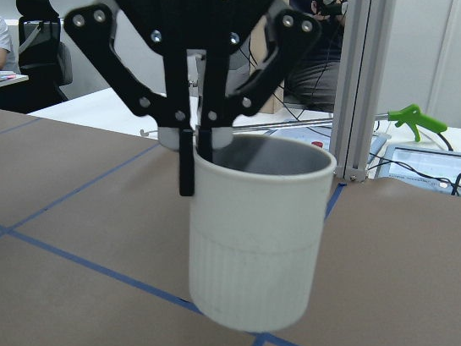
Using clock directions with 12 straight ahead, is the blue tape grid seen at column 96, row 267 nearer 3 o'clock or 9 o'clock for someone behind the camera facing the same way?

9 o'clock

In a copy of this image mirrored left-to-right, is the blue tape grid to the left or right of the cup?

right

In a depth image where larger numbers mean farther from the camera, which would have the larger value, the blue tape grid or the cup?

the blue tape grid

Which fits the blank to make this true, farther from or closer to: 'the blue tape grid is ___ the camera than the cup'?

farther from

